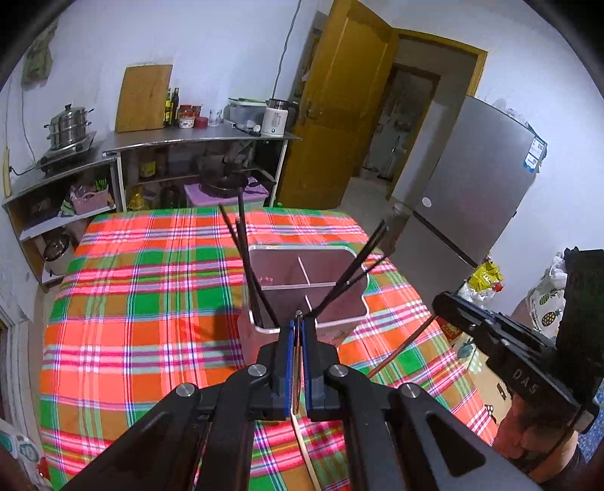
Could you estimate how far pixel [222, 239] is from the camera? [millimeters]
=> 483
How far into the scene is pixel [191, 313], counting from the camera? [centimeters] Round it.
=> 32
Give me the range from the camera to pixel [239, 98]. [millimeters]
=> 1213
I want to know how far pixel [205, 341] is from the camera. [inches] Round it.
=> 12
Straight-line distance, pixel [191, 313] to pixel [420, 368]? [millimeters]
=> 403
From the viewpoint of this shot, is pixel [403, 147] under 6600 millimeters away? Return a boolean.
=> true
